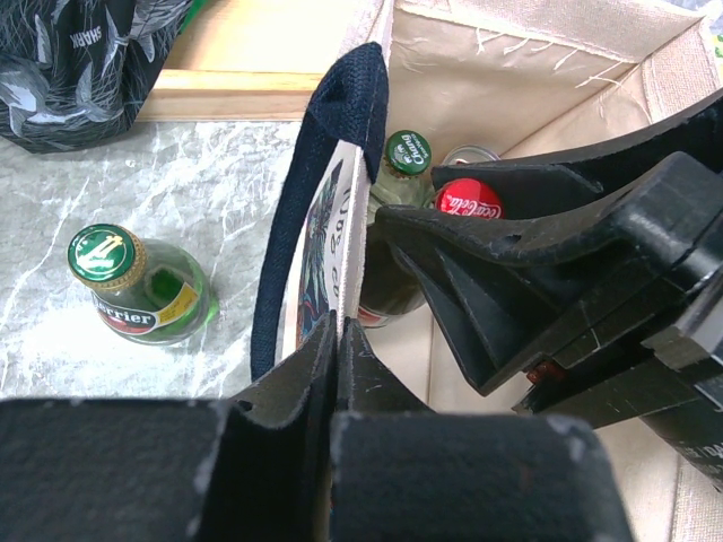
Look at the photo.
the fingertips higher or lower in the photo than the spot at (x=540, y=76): lower
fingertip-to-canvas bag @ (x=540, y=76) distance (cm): 16.8
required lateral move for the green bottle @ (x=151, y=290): left
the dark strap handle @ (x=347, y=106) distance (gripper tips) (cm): 7.2
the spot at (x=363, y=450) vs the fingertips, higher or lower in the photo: lower
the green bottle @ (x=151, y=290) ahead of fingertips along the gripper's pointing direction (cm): 5.2
